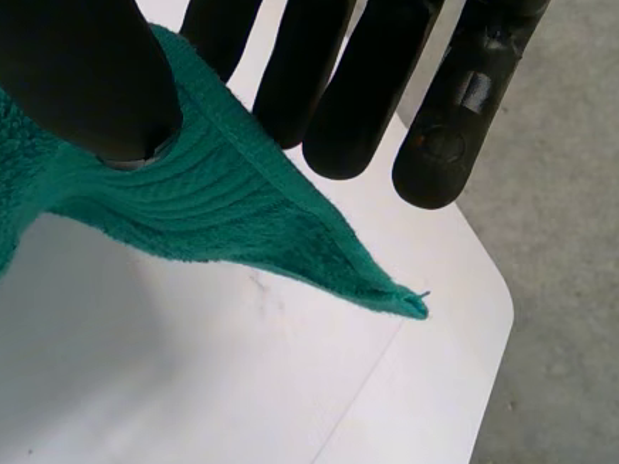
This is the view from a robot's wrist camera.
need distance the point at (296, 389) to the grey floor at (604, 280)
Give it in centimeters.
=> 46.1 centimeters
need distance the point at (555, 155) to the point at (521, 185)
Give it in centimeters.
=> 5.1 centimeters
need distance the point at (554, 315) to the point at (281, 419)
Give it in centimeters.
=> 48.3 centimeters
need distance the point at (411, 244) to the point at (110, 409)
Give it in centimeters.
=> 37.3 centimeters
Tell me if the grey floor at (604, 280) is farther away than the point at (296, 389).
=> yes
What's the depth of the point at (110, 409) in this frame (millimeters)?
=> 284 millimeters
